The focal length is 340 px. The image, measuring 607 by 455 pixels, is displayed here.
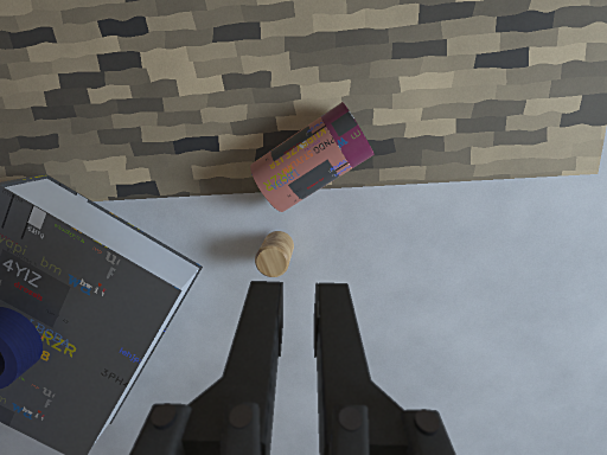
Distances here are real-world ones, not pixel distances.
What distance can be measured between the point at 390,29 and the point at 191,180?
0.145 meters

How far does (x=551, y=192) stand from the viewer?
0.668ft

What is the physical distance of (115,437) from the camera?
29.3 cm

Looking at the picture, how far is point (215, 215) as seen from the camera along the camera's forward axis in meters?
0.225

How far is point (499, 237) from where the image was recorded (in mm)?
214

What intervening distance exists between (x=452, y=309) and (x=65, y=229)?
246mm

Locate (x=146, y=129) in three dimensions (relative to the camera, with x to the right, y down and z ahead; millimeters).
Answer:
(-97, -60, 211)

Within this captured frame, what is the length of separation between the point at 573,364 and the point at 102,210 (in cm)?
33.8

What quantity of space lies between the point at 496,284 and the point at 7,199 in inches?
11.79

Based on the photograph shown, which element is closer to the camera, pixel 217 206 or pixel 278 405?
pixel 217 206

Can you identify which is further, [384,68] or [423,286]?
[423,286]

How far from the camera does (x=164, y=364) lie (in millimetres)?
265

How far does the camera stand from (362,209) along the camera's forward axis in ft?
0.708

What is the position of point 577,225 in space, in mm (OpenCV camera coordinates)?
(167, -1, 208)

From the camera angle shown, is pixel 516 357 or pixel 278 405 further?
pixel 278 405

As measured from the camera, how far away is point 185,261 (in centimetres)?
23.4

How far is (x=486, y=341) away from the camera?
9.33 inches
